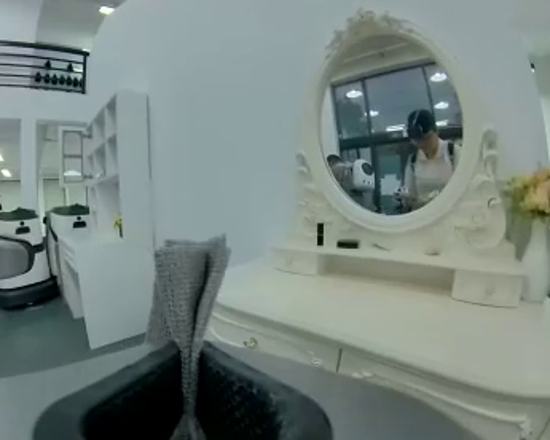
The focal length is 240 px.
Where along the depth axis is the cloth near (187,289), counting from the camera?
9.7 cm.
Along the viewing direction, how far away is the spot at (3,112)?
157.8 cm.
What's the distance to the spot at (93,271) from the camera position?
124.7 cm.
